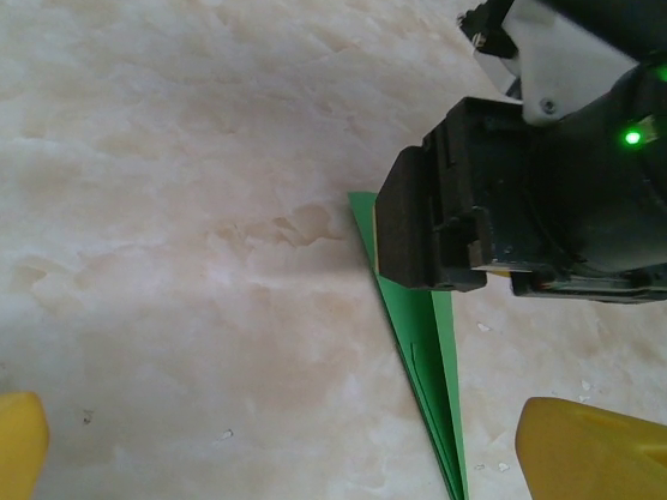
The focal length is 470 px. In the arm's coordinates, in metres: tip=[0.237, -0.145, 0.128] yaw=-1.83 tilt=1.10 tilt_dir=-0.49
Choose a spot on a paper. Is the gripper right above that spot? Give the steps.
Paper: at (420, 315)
Spot straight below the gripper: (159, 490)
Offset right in the picture ≈ 0.136 m
Offset up in the picture ≈ 0.098 m
Picture right, in the arm's axes = (cos(yaw), sin(yaw)) = (cos(-1.83), sin(-1.83)) = (-0.256, -0.967)
Picture up, in the arm's axes = (-sin(yaw), cos(yaw)) = (0.967, -0.256)
Move = offset right × picture right + offset up × picture up = 0.136 × (-0.256, -0.967) + 0.098 × (0.967, -0.256) = (0.060, -0.157) m
Target = tip + move = (0.237, -0.145) + (0.060, -0.157) = (0.297, -0.302) m
Length of the move = √(0.060² + (-0.157)²) = 0.168 m
Lined up (within 0.02 m)? 0.168 ≥ 0.02, so no
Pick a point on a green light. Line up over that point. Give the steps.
Green light: at (634, 138)
Spot straight below the gripper: (159, 490)
Offset right in the picture ≈ 0.081 m
Offset up in the picture ≈ 0.069 m
Picture right, in the arm's axes = (cos(yaw), sin(yaw)) = (cos(-1.83), sin(-1.83)) = (-0.256, -0.967)
Picture up, in the arm's axes = (-sin(yaw), cos(yaw)) = (0.967, -0.256)
Move = offset right × picture right + offset up × picture up = 0.081 × (-0.256, -0.967) + 0.069 × (0.967, -0.256) = (0.046, -0.096) m
Target = tip + move = (0.237, -0.145) + (0.046, -0.096) = (0.283, -0.241) m
Length of the move = √(0.046² + (-0.096)²) = 0.106 m
Lined up before the move (within 0.02 m)? 0.106 ≥ 0.02, so no
